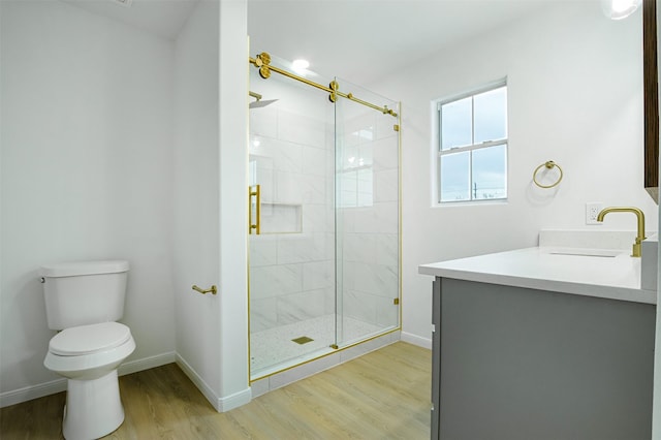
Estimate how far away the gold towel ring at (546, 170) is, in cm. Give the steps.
Edge pixels: (532, 174), (563, 174)
Real size ≈ 20.5 cm
Size in pixels = 563 - 532 = 31 px
Focal length ≈ 330 px
Depth = focal length × real size / size in pixels = 330 × 20.5 / 31 = 218.2 cm
